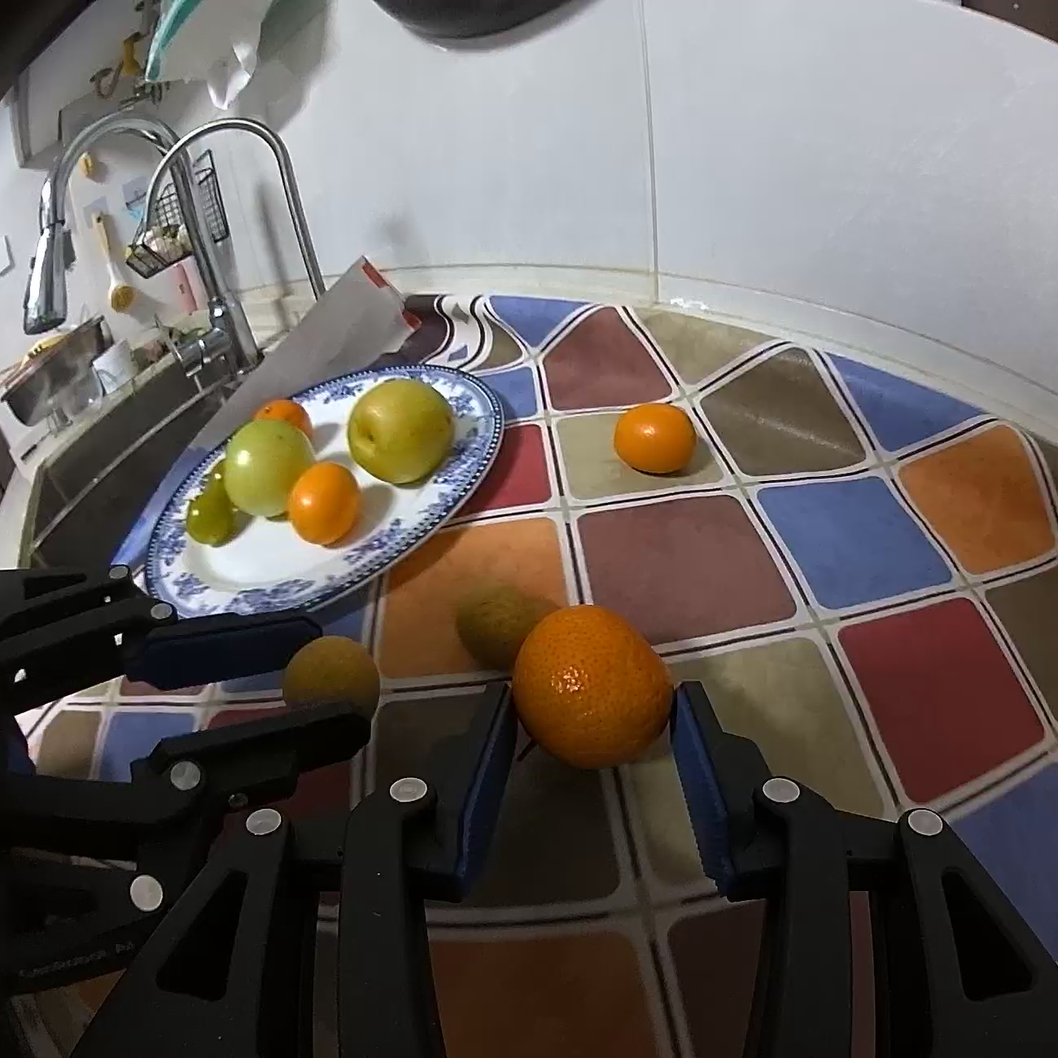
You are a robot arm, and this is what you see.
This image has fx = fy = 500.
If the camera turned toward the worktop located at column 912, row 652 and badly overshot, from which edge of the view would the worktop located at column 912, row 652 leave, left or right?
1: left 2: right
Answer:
1
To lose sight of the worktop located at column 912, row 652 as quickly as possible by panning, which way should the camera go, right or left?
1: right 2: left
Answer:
2
